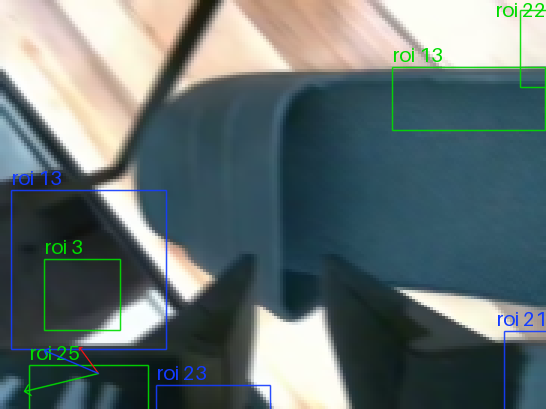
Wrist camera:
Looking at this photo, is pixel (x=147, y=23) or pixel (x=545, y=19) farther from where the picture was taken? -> Pixel (x=147, y=23)
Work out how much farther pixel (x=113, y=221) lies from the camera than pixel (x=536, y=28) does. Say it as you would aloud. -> Sixteen centimetres
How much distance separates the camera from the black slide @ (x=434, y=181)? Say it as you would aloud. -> Fourteen centimetres
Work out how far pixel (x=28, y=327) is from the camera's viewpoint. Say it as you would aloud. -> Fifty-three centimetres
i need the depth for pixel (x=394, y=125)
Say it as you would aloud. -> Fourteen centimetres
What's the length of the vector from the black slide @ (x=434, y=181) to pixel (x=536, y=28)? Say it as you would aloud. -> Six centimetres
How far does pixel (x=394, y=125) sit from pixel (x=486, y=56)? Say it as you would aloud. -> Four centimetres
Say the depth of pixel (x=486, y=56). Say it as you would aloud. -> Thirteen centimetres
